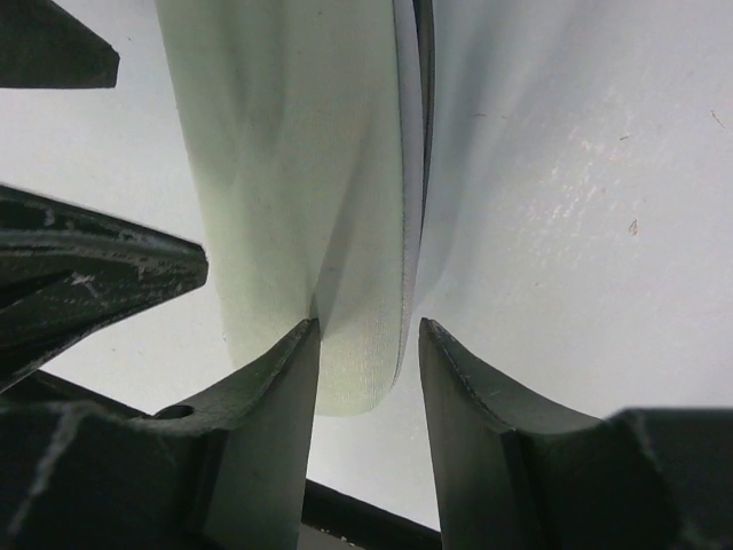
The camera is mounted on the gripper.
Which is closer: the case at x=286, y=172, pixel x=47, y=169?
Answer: case at x=286, y=172
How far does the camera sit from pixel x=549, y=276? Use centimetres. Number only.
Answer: 19.7
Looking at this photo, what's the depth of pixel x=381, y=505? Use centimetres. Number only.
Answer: 29.0
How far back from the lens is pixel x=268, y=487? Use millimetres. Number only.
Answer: 82
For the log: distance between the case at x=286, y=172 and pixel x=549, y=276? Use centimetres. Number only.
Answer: 12.3
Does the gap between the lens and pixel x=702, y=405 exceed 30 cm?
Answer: no
